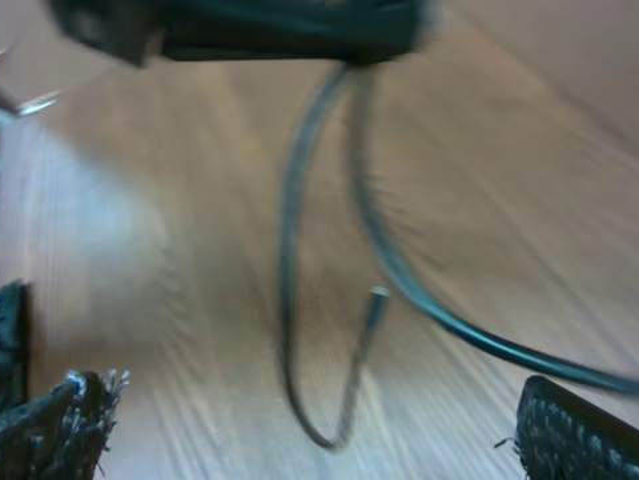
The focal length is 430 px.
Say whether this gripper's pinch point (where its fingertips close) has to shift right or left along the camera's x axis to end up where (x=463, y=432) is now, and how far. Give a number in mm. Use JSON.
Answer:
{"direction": "right", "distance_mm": 127}

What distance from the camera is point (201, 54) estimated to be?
0.377 ft

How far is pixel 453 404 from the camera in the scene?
0.393m

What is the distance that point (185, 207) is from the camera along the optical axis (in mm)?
595

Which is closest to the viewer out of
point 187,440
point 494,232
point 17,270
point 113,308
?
point 187,440

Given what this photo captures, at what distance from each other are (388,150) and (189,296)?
0.310 meters

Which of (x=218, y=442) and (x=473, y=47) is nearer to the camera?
(x=218, y=442)

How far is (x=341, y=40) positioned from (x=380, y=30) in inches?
0.55

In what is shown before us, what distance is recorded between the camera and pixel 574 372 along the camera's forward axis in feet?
1.255

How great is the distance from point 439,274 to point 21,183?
68.3 cm

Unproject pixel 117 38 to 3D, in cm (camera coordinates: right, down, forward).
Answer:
(-5.0, -5.0, 10.6)

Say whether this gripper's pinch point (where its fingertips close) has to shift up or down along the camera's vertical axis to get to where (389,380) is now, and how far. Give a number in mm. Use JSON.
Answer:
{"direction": "down", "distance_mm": 101}

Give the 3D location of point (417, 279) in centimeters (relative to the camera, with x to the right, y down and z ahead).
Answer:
(10.5, 4.2, 46.3)

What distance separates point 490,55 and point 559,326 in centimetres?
39.8

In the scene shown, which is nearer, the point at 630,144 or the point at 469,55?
the point at 630,144

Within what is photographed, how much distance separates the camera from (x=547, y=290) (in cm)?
42.5

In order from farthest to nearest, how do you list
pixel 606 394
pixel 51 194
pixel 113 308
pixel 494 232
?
1. pixel 51 194
2. pixel 113 308
3. pixel 494 232
4. pixel 606 394

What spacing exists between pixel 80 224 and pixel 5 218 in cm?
15.4

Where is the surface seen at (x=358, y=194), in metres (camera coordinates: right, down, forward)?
(0.049, -0.057, 0.538)

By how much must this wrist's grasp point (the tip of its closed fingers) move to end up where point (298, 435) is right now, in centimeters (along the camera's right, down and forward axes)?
(-2.0, 15.1, 31.5)

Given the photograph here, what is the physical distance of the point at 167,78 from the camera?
2.516 ft

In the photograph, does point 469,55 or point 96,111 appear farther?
point 96,111

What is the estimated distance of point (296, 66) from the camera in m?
0.698

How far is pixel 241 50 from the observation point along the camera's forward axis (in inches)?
4.58

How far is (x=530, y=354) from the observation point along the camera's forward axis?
1.308 feet

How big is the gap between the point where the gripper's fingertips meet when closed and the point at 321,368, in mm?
356

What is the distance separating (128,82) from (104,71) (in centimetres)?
7.0
